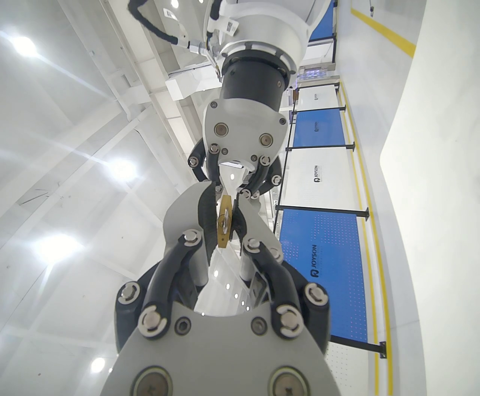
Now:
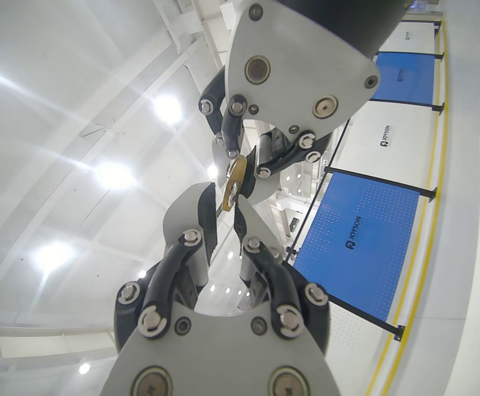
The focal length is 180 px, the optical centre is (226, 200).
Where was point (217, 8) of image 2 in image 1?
[163, 84]
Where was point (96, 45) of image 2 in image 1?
[43, 113]
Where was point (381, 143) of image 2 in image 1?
[315, 180]
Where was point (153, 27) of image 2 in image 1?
[103, 98]
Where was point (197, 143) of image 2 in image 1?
[153, 199]
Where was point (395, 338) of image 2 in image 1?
[381, 356]
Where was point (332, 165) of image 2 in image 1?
[281, 203]
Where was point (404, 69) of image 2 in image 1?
[318, 122]
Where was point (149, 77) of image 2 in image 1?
[99, 140]
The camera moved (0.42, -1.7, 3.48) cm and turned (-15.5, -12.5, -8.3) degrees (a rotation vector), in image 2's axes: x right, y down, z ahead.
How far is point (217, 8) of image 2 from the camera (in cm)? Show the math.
Match in image 1: (163, 84)
Lens distortion: too large to triangulate
Depth by eye ≈ 543.9 cm
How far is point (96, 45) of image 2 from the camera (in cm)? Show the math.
Match in image 1: (43, 113)
Lens distortion: too large to triangulate
Depth by eye ≈ 531.4 cm
